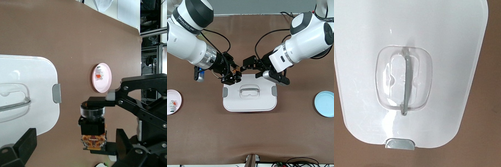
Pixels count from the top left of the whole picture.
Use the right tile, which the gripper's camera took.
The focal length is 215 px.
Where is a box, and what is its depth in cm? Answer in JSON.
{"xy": [358, 37], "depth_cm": 33.0}
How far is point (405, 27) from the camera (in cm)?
31.8
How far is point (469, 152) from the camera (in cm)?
69.5
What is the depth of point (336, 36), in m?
0.330
